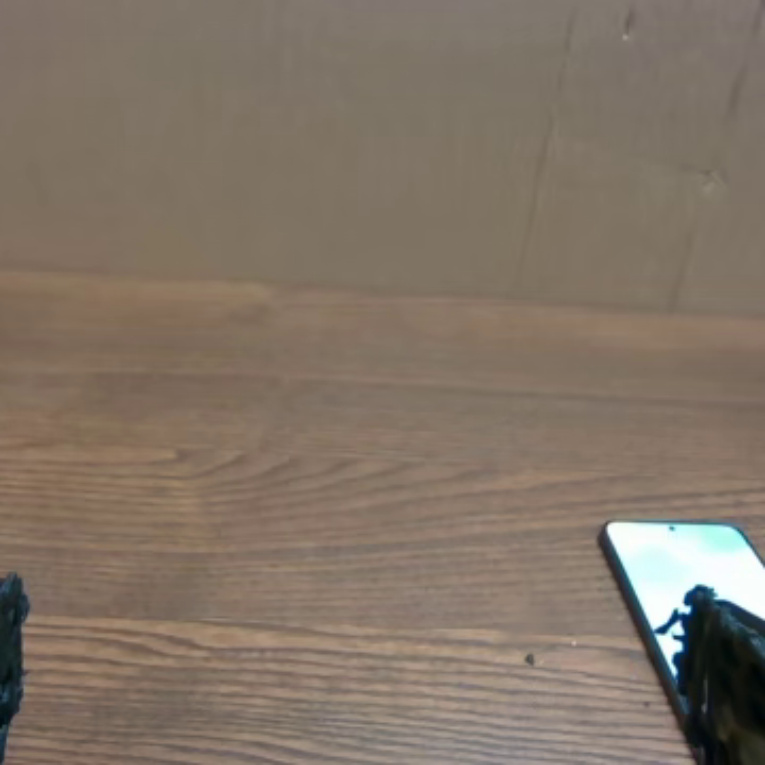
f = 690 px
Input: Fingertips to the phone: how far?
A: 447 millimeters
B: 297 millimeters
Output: B: 297 millimeters
